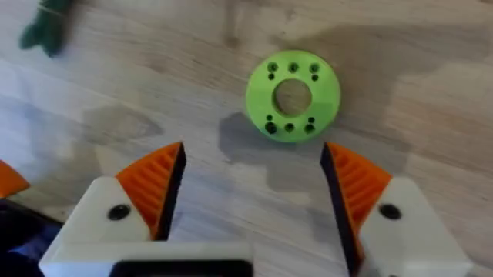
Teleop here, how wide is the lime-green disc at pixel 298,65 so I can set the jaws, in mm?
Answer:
88 millimetres
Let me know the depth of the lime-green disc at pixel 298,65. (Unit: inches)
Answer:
10.1 inches
